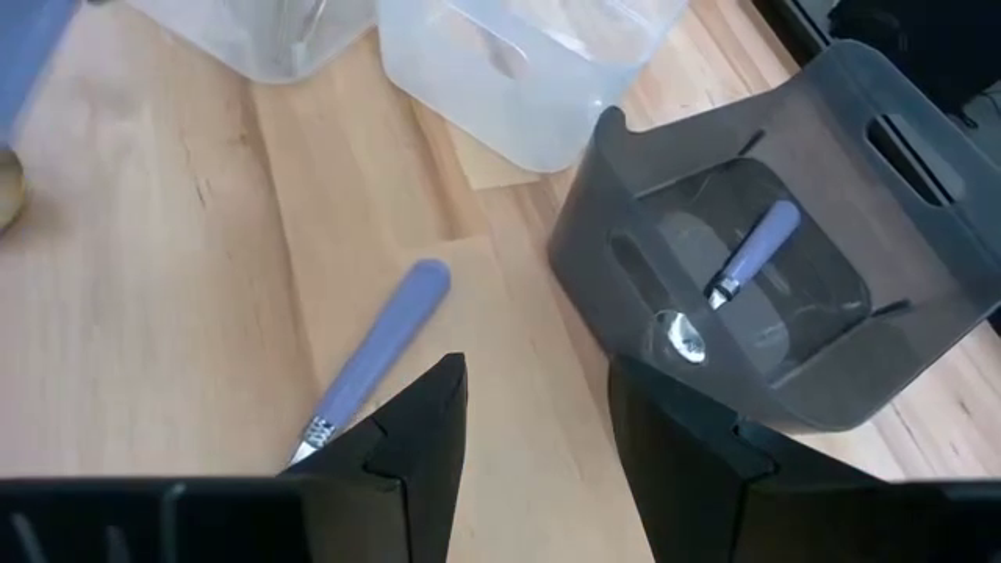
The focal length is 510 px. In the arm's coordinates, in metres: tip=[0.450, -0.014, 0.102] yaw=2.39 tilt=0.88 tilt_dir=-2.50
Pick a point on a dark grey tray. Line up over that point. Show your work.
Dark grey tray: at (876, 110)
Going straight down, the gripper lands at: (463, 459)
Error right in the image ≈ 0.201 m
Error up in the image ≈ 0.171 m
Image right, in the arm's axes = (cos(yaw), sin(yaw)) = (cos(2.39), sin(2.39)) = (-0.731, 0.683)
Image up, in the arm's axes = (-sin(yaw), cos(yaw)) = (-0.683, -0.731)
Move = error right * image right + error up * image up = 0.201 * (-0.731, 0.683) + 0.171 * (-0.683, -0.731) = (-0.264, 0.012) m
Goal = tip + move = (0.450, -0.014) + (-0.264, 0.012) = (0.186, -0.002) m
Distance to move = sqrt((-0.264)^2 + 0.012^2) = 0.264 m
Lined up before the move (within 0.02 m)? 0.264 >= 0.02, so no
